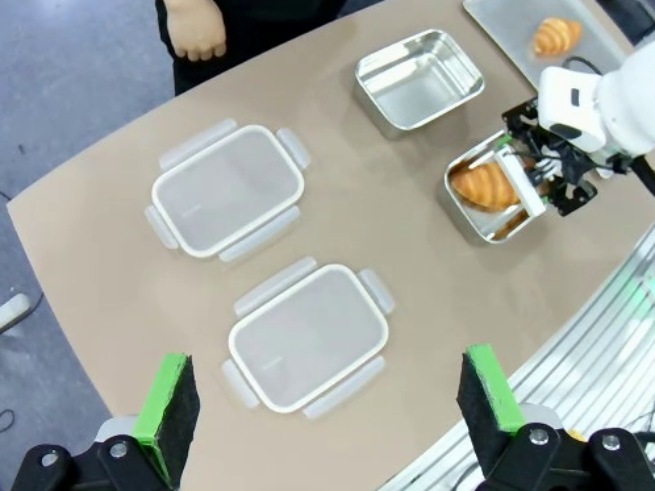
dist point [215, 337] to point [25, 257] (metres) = 1.2
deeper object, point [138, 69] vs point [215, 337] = point [138, 69]
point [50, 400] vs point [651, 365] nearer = point [651, 365]
